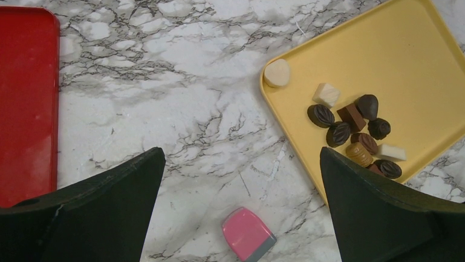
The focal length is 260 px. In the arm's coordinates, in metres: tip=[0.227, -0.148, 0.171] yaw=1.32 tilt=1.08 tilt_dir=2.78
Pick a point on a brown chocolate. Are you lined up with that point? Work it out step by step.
Brown chocolate: at (348, 113)
Spot straight below the gripper: (218, 163)
Gap right in the image ≈ 0.156 m
Gap up in the image ≈ 0.060 m
Image right, in the arm's axes = (cos(yaw), sin(yaw)) = (cos(1.32), sin(1.32)) = (0.248, 0.969)
Image up, in the arm's axes = (-sin(yaw), cos(yaw)) = (-0.969, 0.248)
Move = gap right × image right + gap up × image up = 0.156 × (0.248, 0.969) + 0.060 × (-0.969, 0.248) = (-0.019, 0.166) m
Goal = tip + move = (0.227, -0.148) + (-0.019, 0.166) = (0.208, 0.018) m
Distance to move = √((-0.019)² + 0.166²) = 0.167 m
Lined up (within 0.02 m)? 0.167 ≥ 0.02, so no
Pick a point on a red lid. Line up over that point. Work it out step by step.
Red lid: at (26, 25)
Spot straight below the gripper: (218, 163)
Gap right in the image ≈ -0.210 m
Gap up in the image ≈ 0.146 m
Image right, in the arm's axes = (cos(yaw), sin(yaw)) = (cos(1.32), sin(1.32)) = (0.248, 0.969)
Image up, in the arm's axes = (-sin(yaw), cos(yaw)) = (-0.969, 0.248)
Move = gap right × image right + gap up × image up = -0.210 × (0.248, 0.969) + 0.146 × (-0.969, 0.248) = (-0.194, -0.167) m
Goal = tip + move = (0.227, -0.148) + (-0.194, -0.167) = (0.033, -0.315) m
Distance to move = √((-0.194)² + (-0.167)²) = 0.256 m
Lined up already (within 0.02 m)? 0.256 ≥ 0.02, so no
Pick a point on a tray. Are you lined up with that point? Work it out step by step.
Tray: at (391, 56)
Spot straight below the gripper: (218, 163)
Gap right in the image ≈ 0.242 m
Gap up in the image ≈ 0.151 m
Image right, in the arm's axes = (cos(yaw), sin(yaw)) = (cos(1.32), sin(1.32)) = (0.248, 0.969)
Image up, in the arm's axes = (-sin(yaw), cos(yaw)) = (-0.969, 0.248)
Move = gap right × image right + gap up × image up = 0.242 × (0.248, 0.969) + 0.151 × (-0.969, 0.248) = (-0.086, 0.272) m
Goal = tip + move = (0.227, -0.148) + (-0.086, 0.272) = (0.141, 0.124) m
Distance to move = √((-0.086)² + 0.272²) = 0.285 m
Lined up (within 0.02 m)? 0.285 ≥ 0.02, so no
